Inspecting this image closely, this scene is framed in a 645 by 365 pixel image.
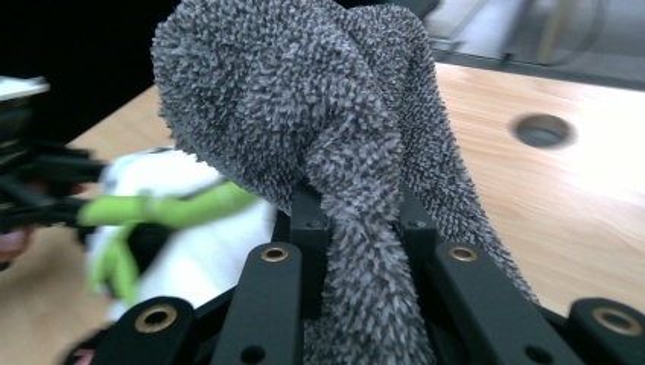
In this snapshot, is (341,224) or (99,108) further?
(99,108)

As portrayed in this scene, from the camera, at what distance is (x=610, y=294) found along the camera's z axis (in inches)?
8.17

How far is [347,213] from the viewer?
0.077 meters

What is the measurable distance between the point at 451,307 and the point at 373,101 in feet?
0.169

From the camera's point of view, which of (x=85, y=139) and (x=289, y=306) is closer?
(x=289, y=306)

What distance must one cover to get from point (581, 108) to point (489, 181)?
0.433ft

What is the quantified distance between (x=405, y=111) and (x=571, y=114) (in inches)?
10.91

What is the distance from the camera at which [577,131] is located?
29.8cm

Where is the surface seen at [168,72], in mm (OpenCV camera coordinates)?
(-44, -32, 94)

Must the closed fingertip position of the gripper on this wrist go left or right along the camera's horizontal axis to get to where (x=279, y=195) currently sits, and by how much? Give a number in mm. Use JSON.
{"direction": "left", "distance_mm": 22}

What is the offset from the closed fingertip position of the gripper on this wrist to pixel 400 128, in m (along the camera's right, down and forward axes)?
(0.022, -0.027, 0.016)

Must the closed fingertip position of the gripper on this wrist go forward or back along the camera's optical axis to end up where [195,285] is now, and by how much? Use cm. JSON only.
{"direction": "forward", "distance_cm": 4.7}

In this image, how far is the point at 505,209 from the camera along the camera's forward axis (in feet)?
0.861

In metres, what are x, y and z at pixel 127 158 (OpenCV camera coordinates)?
(-0.148, -0.018, 0.250)

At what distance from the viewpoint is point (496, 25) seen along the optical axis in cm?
166.1

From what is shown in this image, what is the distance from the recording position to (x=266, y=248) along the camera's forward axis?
0.240 feet

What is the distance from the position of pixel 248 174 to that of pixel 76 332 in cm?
28.2

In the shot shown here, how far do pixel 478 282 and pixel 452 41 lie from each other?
6.121 feet

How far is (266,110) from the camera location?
0.290ft

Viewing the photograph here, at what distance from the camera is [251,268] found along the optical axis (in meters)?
0.066

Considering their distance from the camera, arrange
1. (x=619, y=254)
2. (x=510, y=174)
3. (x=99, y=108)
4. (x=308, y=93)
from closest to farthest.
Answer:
(x=308, y=93) < (x=619, y=254) < (x=510, y=174) < (x=99, y=108)

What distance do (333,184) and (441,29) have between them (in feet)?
6.459

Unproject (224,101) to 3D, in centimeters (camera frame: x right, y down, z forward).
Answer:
(-2.8, -2.3, 9.4)

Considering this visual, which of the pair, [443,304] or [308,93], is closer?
[443,304]

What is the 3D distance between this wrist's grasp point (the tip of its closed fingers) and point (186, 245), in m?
0.107

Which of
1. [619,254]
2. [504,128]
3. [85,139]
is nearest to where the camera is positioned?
[619,254]

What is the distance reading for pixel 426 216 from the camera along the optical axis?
79 millimetres
